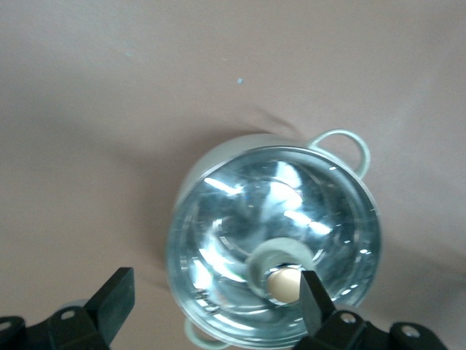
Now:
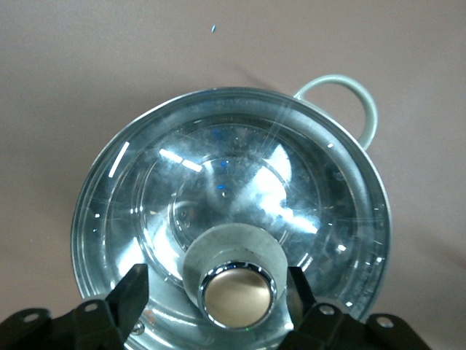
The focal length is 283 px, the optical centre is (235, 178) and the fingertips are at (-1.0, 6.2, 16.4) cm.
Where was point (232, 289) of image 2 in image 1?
[284, 280]
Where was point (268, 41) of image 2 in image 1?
[282, 88]
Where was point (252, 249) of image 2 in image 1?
[291, 254]
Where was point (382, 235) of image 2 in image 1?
[376, 231]
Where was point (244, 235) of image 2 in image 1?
[285, 245]
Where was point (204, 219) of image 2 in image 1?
[243, 229]
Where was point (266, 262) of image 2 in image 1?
[301, 261]
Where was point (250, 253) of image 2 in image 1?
[291, 257]
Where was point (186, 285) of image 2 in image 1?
[250, 280]
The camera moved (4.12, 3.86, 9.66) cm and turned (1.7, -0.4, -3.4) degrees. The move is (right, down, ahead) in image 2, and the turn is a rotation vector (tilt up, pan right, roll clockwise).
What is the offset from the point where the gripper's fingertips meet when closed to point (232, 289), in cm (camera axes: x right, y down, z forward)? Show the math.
Match in image 1: (284, 280)
Lens distortion: small
Corrected for the turn = (284, 280) rotated by (-1.7, 0.4, 3.4) degrees = (280, 293)
Shift in x = 280 - 232 = 48 px
Pixels from centre = 280 - 235 = 45 px
Depth = (focal length × move right - pixels from centre × move ahead) / shift = (283 × 4.12 - 45 × 9.66) / 48 = (1165.96 - 434.7) / 48 = 731.26 / 48 = 15.2 cm
Right of the camera = (x - centre x) × depth / focal length = (232 - 235) × 15.2 / 283 = -0.2 cm
Down from the camera = (y - centre y) × depth / focal length = (289 - 178) × 15.2 / 283 = 6.0 cm
From the fingertips = (right, down, depth) - fingertips = (-0.2, 6.0, 15.2) - (-1.0, 6.2, 16.4) = (0.8, -0.2, -1.2) cm
Between the fingers? yes
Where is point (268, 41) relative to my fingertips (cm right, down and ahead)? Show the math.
Match in image 1: (282, 88)
Lens distortion: small
Corrected for the turn = (282, 88) rotated by (-1.7, 0.4, 3.4) degrees = (289, 100)
Shift in y = 100 - 41 = 59 px
Pixels from centre = 100 - 178 = -78 px
Depth = (focal length × move down - pixels from centre × move ahead) / shift = (283 × 3.86 - (-78) × 9.66) / 59 = (1092.38 - (-753.48)) / 59 = 1845.86 / 59 = 31.3 cm
Right of the camera = (x - centre x) × depth / focal length = (268 - 235) × 31.3 / 283 = 3.6 cm
Down from the camera = (y - centre y) × depth / focal length = (41 - 178) × 31.3 / 283 = -15.2 cm
From the fingertips = (right, down, depth) - fingertips = (3.6, -15.2, 31.3) - (-1.0, 6.2, 16.4) = (4.6, -21.4, 14.9) cm
Between the fingers? no
